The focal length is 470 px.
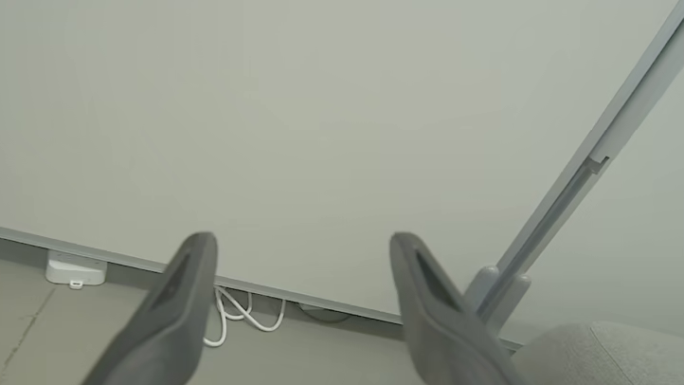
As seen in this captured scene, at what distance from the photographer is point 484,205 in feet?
2.681

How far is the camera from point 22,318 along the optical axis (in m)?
0.648

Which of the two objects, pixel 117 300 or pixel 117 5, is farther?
pixel 117 300

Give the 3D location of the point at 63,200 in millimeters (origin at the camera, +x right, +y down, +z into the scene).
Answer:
(-426, 12, 682)

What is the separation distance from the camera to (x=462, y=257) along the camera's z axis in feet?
2.851

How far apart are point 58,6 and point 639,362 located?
2.746ft

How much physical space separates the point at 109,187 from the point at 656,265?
1.040 meters

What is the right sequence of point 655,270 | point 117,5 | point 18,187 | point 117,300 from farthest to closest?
1. point 655,270
2. point 117,300
3. point 18,187
4. point 117,5

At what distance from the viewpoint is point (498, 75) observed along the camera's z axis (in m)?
0.706

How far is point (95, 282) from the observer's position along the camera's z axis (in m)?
0.761

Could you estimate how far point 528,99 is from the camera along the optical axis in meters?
0.733

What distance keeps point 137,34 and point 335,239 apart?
0.437 m

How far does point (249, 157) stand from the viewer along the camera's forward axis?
700 mm

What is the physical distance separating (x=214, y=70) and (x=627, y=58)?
621mm

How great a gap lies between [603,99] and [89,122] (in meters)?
0.782

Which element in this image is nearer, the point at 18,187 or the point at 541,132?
the point at 18,187

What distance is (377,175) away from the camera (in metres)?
0.752

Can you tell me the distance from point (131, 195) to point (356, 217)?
364mm

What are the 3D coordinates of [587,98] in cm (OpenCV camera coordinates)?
(38.9, -14.9, 75.0)

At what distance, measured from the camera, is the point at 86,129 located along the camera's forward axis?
25.09 inches

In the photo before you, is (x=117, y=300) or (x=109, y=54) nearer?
(x=109, y=54)

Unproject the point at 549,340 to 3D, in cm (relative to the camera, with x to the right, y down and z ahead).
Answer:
(29.1, 20.8, 64.4)

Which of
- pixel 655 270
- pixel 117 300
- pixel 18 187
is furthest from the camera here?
pixel 655 270
